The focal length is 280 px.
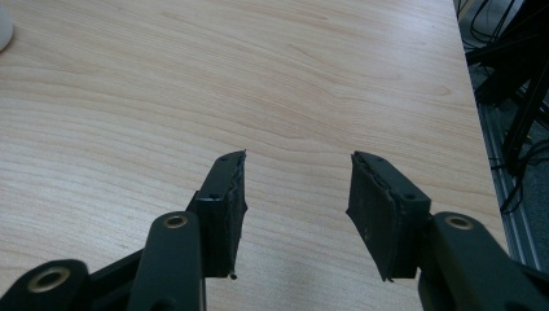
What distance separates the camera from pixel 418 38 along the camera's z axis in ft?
0.89

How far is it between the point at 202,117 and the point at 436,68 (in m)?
0.21

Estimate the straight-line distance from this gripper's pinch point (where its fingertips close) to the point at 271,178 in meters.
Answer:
0.06

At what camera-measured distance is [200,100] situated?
0.20 meters

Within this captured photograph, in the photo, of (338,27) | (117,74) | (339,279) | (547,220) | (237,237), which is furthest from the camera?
(547,220)

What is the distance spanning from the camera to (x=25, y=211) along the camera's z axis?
0.14 meters

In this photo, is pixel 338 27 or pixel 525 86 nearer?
pixel 338 27

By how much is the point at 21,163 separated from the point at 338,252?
7.04 inches

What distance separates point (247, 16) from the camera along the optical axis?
0.26m

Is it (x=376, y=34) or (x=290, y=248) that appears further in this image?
(x=376, y=34)

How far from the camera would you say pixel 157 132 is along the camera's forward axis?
176 millimetres

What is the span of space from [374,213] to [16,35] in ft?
0.91

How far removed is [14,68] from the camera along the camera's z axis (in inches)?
7.57

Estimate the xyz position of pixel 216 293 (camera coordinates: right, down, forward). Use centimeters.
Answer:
(-2.6, 6.4, 12.9)

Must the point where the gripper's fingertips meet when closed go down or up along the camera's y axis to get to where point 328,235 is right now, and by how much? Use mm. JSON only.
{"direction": "down", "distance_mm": 36}

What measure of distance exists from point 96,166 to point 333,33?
0.723ft

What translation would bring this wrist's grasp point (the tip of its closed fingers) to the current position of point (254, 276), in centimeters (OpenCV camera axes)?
(-1.8, 5.2, 2.3)

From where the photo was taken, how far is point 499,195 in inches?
37.89

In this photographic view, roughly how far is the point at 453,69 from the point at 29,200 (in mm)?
320

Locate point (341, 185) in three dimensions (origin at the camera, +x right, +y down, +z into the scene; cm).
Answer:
(4.0, 1.8, 16.9)

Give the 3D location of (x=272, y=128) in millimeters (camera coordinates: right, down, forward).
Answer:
(-1, -17, 188)

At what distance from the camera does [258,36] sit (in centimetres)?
24.3

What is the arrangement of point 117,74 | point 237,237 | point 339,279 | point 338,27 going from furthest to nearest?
point 338,27
point 117,74
point 339,279
point 237,237

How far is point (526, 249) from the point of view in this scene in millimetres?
877

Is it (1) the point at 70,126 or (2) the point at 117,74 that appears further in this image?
(2) the point at 117,74

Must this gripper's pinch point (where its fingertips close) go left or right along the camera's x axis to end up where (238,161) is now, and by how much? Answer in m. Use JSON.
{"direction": "left", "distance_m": 0.021}

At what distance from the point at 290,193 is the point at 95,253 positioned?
0.10m
